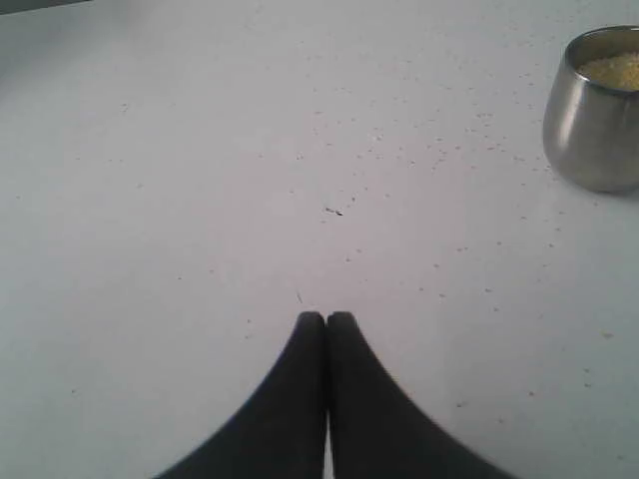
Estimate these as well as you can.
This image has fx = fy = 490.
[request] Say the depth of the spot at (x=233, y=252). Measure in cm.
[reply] 31 centimetres.
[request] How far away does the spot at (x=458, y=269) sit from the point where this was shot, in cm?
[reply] 28 centimetres.
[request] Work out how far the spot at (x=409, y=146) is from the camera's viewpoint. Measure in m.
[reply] 0.36 metres.
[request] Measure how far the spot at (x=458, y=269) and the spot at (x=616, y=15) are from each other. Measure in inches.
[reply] 13 inches.
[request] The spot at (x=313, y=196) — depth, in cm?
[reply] 34 centimetres.
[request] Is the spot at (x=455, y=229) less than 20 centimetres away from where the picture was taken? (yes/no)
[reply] No.
